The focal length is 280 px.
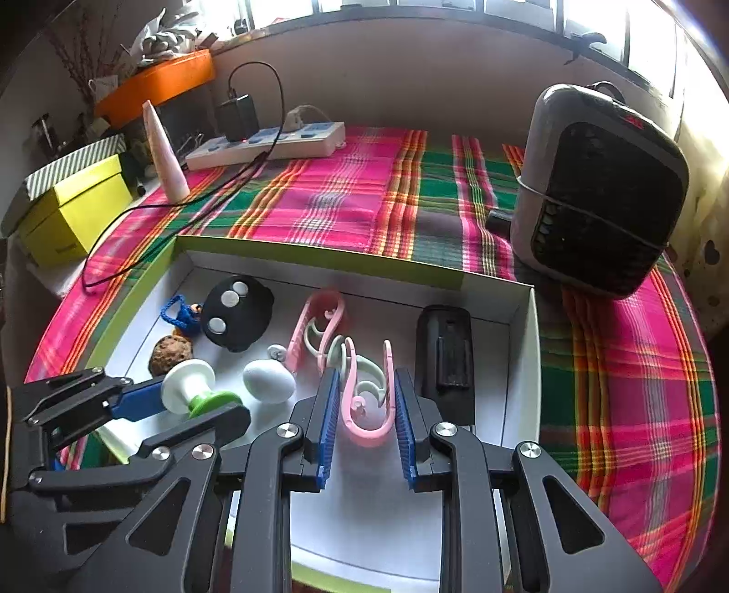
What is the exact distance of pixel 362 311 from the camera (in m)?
0.163

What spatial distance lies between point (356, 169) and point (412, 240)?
0.134 metres

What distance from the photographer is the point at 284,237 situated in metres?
0.210

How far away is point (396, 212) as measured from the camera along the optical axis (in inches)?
8.38

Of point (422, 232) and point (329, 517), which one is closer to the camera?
point (329, 517)

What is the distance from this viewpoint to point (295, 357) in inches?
5.41

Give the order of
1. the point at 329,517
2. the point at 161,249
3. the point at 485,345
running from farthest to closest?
the point at 161,249, the point at 485,345, the point at 329,517

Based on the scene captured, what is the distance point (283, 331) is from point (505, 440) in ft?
0.437

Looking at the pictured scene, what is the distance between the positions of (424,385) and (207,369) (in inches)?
4.16

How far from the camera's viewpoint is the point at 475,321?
0.496 ft

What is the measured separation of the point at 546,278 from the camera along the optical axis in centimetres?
16.8

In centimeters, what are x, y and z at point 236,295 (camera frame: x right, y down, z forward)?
(-7.2, -0.6, 14.9)

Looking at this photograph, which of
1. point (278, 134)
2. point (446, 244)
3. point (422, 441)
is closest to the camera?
point (422, 441)

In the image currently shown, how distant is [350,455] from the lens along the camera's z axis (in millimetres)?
116

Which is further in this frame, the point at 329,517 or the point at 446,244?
the point at 446,244

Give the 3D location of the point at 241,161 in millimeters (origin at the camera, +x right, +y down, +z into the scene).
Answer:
(-168, -202, 329)

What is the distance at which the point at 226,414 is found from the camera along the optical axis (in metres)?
0.103

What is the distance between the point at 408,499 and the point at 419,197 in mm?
229

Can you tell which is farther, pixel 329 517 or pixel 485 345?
pixel 485 345

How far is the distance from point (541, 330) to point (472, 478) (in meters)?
0.126

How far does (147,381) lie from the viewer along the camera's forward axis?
0.107 metres

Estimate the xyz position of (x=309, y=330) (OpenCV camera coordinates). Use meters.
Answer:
(-0.028, 0.012, 0.144)

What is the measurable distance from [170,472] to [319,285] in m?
0.134
